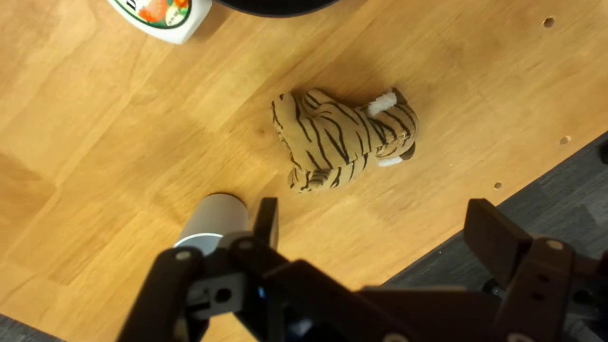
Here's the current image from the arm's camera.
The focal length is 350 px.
For the point at (441,263) versus the plushie at pixel (335,138), closer to the camera is the plushie at pixel (335,138).
Of the point at (546,38) and the point at (240,289), the shallower in depth is the point at (240,289).
Measured in 3D, the distance from the point at (546,38) to the plushie at pixel (335,138) is 9 inches.
Comparing the point at (5,161) and the point at (357,118), the smaller distance from the camera belongs to the point at (357,118).
From the lens, the point at (268,97) is about 13 inches away.
The depth of the point at (250,121) is 13 inches.
